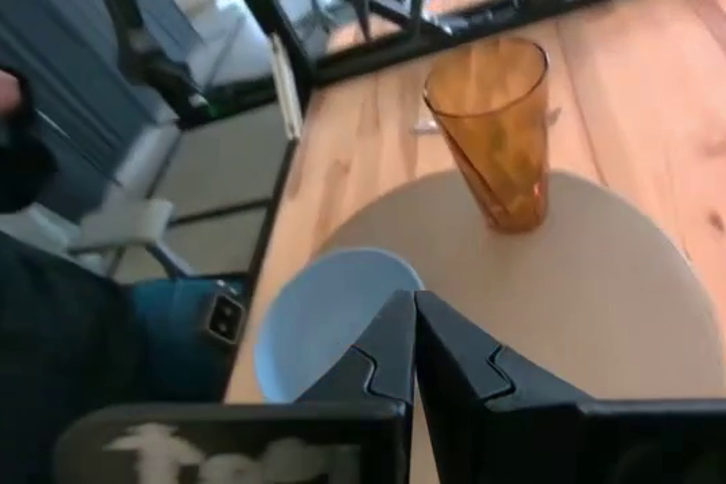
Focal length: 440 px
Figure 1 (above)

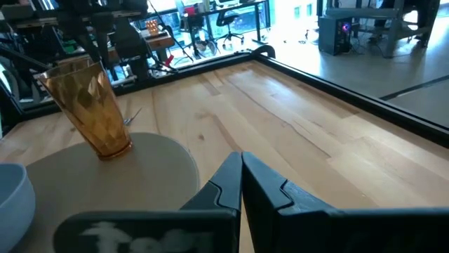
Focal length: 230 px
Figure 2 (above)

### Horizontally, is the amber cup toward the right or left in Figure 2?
Left.

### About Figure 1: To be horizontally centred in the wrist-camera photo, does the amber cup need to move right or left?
Left.

